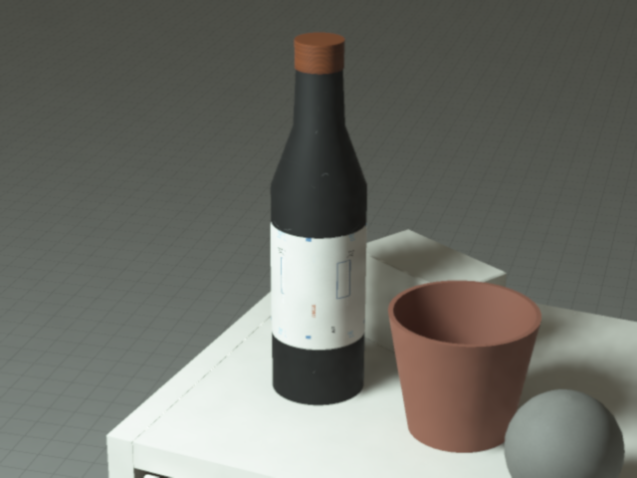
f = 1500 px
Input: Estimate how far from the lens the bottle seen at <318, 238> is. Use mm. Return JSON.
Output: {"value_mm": 910}
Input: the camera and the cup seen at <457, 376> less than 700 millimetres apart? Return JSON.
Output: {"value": false}
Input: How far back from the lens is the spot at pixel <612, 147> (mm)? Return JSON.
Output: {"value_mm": 2298}
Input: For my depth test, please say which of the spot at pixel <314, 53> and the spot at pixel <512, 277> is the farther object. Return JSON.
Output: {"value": "spot at pixel <512, 277>"}
